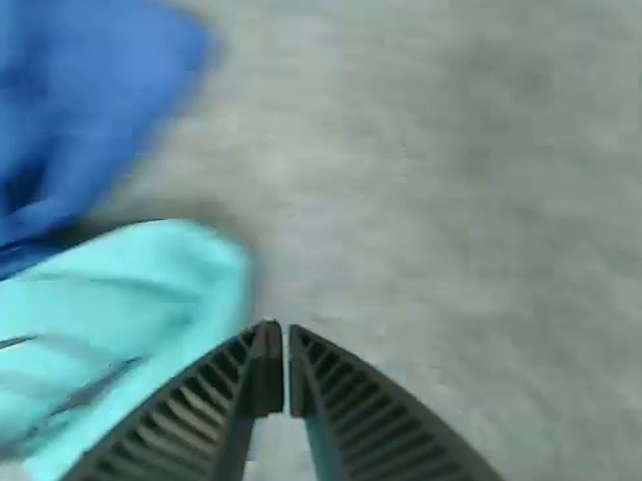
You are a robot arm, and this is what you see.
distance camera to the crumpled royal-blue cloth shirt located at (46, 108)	28.2 centimeters
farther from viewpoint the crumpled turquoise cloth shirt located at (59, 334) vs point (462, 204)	point (462, 204)
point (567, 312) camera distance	27.3 centimeters
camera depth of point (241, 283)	24.8 centimeters
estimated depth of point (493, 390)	27.5 centimeters
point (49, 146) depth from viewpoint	28.1 centimeters
